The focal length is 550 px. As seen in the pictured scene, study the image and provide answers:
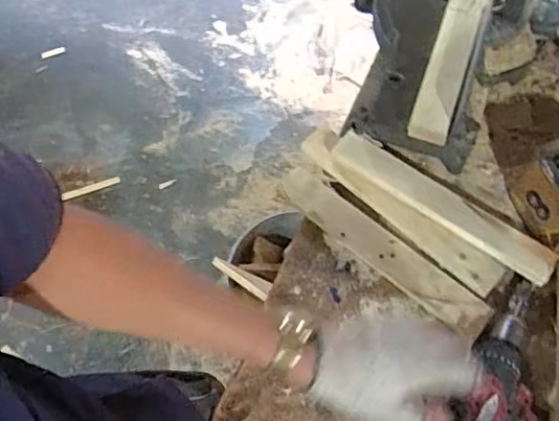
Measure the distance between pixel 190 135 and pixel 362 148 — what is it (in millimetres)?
954

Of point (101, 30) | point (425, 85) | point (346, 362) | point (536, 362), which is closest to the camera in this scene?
point (346, 362)

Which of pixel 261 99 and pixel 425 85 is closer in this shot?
pixel 425 85

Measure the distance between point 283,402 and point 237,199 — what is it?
0.93 meters

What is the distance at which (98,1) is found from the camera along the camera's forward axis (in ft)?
5.74

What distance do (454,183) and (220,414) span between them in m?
0.39

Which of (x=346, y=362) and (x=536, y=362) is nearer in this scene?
(x=346, y=362)

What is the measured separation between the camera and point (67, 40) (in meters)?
1.69

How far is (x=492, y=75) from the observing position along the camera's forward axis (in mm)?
677

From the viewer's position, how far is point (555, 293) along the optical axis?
0.61 m

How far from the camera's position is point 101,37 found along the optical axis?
1.69 meters

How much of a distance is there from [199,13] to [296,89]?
1.304 feet

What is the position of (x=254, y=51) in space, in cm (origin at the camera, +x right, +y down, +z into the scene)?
(-7.5, -47.0, 162.8)

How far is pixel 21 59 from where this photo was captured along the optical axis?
5.482 ft

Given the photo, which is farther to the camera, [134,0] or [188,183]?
[134,0]

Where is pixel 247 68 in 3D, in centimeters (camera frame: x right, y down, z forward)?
(-9.3, -41.4, 160.6)

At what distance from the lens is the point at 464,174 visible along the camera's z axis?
69.5cm

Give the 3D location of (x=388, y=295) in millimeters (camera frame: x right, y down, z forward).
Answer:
(126, 98, 629)

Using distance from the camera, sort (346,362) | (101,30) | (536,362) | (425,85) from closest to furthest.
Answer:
(346,362) → (536,362) → (425,85) → (101,30)

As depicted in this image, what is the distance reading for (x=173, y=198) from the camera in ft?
4.92

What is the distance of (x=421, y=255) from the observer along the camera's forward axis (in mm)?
636

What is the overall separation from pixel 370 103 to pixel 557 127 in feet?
0.79

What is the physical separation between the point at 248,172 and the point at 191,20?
21.14 inches
